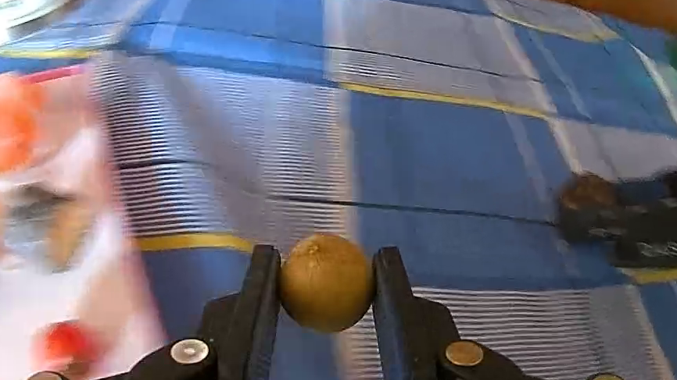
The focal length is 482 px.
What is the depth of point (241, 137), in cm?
28.5
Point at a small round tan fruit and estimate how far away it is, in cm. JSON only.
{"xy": [325, 282], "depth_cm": 10.4}
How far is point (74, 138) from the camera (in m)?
0.256
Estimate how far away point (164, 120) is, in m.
0.268
